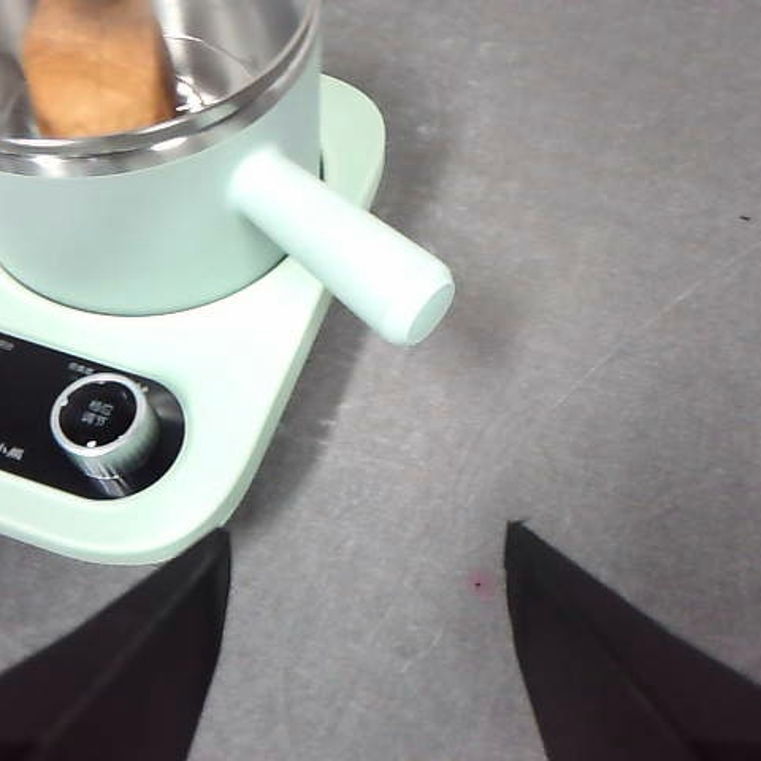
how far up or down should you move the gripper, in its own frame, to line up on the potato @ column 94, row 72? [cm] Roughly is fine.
Move 8 cm up.

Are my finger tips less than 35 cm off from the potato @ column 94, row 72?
Yes

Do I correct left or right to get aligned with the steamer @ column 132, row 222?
My answer: left.

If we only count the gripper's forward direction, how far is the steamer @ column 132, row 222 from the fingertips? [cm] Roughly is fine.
About 15 cm along the axis.

